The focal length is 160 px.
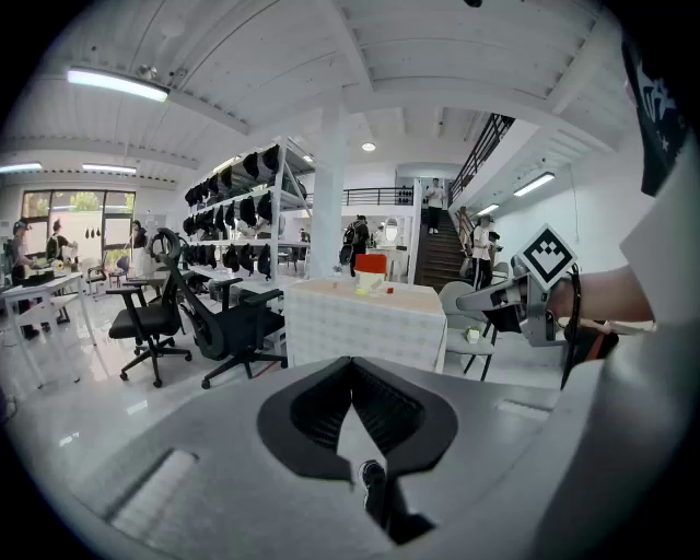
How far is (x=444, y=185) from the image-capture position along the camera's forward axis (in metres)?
5.49

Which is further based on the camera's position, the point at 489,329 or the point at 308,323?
the point at 489,329

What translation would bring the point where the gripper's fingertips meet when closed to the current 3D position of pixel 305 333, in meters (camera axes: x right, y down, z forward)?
(-0.232, 0.232, 0.700)

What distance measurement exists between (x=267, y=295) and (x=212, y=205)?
58.23 inches

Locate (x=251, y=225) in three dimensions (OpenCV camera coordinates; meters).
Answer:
(-0.832, -0.441, 1.246)

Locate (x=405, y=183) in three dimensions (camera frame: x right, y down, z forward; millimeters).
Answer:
(2173, -3680, 5714)

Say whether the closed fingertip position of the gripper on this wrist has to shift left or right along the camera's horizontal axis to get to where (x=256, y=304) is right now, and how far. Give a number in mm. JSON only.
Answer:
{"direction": "left", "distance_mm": 524}

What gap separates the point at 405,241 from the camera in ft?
12.50

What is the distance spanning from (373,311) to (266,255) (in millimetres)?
955

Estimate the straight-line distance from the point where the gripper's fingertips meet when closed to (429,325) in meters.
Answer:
0.56

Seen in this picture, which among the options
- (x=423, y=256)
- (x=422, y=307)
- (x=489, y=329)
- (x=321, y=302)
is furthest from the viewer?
(x=423, y=256)

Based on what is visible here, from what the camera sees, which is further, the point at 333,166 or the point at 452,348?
the point at 333,166

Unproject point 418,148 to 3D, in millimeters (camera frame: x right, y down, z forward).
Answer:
(2377, -4468, 4570)

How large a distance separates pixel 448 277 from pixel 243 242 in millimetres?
3864

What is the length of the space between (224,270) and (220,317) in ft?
2.61

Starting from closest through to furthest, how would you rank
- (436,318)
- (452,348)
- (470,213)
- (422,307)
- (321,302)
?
(436,318)
(422,307)
(321,302)
(452,348)
(470,213)

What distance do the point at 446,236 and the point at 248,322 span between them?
17.128 ft

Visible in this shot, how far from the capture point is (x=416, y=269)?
3162 millimetres

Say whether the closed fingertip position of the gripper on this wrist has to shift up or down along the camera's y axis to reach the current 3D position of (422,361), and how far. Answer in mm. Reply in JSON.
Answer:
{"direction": "down", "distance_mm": 284}

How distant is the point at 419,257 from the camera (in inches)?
122.64

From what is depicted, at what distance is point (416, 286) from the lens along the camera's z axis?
1.11 metres

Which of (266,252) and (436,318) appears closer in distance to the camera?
(436,318)

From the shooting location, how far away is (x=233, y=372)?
1.04 metres

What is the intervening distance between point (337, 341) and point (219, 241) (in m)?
1.65

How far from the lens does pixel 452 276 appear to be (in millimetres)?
3445

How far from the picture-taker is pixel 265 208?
1089 millimetres

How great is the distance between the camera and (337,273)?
125.4 cm
